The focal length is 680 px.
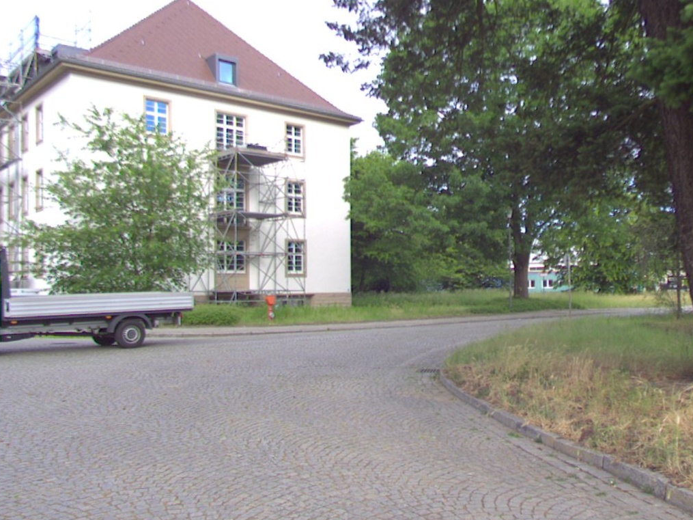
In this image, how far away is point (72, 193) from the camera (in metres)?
30.4

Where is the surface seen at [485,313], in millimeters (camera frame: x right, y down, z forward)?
(6914, 2588, 33078)

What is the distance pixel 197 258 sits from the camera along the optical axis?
111 ft

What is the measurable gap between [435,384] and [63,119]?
30.0 m

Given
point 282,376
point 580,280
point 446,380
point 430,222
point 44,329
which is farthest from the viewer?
point 580,280

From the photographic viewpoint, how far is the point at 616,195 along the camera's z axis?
29.2 ft

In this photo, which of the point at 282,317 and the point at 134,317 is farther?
the point at 282,317

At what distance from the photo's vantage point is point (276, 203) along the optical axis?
135 ft

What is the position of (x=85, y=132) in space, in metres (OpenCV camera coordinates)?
(-12.59, -6.03, 35.05)

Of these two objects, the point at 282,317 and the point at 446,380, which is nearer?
the point at 446,380

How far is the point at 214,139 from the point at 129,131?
4577mm

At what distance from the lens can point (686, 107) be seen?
6.46 meters

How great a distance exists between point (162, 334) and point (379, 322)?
1208 centimetres

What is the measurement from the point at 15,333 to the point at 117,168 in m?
14.8

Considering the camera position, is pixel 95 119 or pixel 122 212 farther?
pixel 122 212

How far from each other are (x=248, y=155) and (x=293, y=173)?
19.0ft

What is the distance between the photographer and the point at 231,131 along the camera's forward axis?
39.9 metres

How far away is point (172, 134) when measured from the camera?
37.7 m

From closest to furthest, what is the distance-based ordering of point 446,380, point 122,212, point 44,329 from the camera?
point 446,380 < point 44,329 < point 122,212

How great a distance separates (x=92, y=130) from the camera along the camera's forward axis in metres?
30.1

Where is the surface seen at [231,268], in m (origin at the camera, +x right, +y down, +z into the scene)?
(-6.34, 0.45, 39.49)

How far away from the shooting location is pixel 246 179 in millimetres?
40073

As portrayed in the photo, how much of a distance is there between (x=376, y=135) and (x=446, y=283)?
34.3 m
